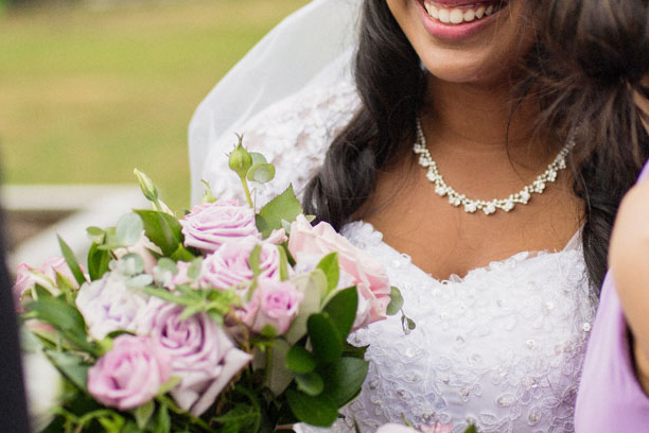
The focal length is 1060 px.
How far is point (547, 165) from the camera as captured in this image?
277cm

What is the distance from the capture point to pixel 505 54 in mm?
2615

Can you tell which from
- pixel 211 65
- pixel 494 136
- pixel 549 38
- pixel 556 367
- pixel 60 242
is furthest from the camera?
pixel 211 65

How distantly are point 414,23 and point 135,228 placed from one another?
1077 millimetres

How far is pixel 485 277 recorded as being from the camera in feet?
8.39

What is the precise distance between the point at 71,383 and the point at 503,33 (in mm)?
1395

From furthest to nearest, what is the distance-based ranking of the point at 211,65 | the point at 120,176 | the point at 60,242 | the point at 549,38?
the point at 211,65, the point at 120,176, the point at 60,242, the point at 549,38

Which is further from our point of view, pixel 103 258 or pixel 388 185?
pixel 388 185

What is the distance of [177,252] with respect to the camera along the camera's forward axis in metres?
1.93

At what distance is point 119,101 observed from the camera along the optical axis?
17.4 meters

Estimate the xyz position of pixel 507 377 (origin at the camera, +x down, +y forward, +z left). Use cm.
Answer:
(36, 241, -41)

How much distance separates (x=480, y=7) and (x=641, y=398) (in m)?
1.23

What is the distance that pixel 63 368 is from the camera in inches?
65.7

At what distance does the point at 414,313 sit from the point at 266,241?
2.26 ft

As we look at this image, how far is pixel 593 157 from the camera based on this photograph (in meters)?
2.57

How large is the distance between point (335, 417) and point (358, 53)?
4.63 feet

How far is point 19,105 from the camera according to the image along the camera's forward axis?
679 inches

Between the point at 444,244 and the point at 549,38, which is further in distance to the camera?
the point at 444,244

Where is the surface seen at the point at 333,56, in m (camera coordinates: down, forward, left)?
(-0.53, 3.46, -0.03)

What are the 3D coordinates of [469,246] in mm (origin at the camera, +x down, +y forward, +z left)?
(76, 2709, -371)

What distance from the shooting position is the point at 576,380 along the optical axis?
243 centimetres

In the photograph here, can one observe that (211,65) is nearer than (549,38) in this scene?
No

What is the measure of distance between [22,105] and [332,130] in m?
15.1
